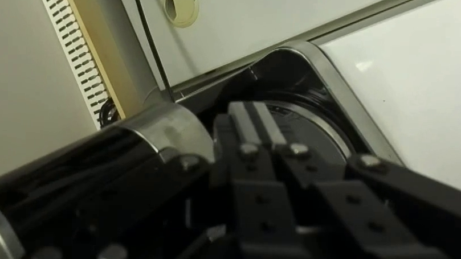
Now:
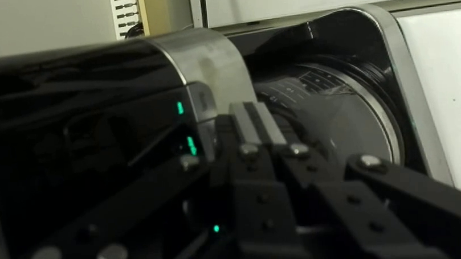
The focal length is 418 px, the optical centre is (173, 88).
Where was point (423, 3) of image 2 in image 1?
[343, 23]
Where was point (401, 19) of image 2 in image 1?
[323, 45]
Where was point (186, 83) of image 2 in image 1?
[158, 151]
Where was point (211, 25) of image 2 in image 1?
[172, 83]
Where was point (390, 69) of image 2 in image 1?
[325, 90]
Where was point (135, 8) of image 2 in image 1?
[102, 86]
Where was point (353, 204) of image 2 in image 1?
on the gripper
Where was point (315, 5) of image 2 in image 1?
[258, 45]
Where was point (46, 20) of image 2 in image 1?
[24, 119]
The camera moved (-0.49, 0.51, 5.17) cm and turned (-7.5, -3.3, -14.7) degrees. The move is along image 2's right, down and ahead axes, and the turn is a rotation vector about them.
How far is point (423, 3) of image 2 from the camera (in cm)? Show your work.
Match in image 1: (343, 23)
Lens distortion: small
Corrected for the turn = (343, 23) rotated by (7.5, 3.3, 14.7) degrees = (395, 15)
Shift in x = 395 - 423 = -28 px
Pixels from centre = 395 - 173 = 222 px
Depth = (focal length × move right - pixels from centre × move ahead) / shift = (418 × (-0.49) - 222 × 5.17) / (-28) = (-204.82 - 1147.74) / (-28) = -1352.56 / (-28) = 48.3 cm
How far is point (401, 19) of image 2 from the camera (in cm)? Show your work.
Match in image 1: (323, 45)
Lens distortion: small
Corrected for the turn = (323, 45) rotated by (7.5, 3.3, 14.7) degrees = (367, 32)
Shift in x = 367 - 401 = -34 px
Pixels from centre = 367 - 173 = 194 px
Depth = (focal length × move right - pixels from centre × move ahead) / shift = (418 × (-0.49) - 194 × 5.17) / (-34) = (-204.82 - 1002.98) / (-34) = -1207.8 / (-34) = 35.5 cm
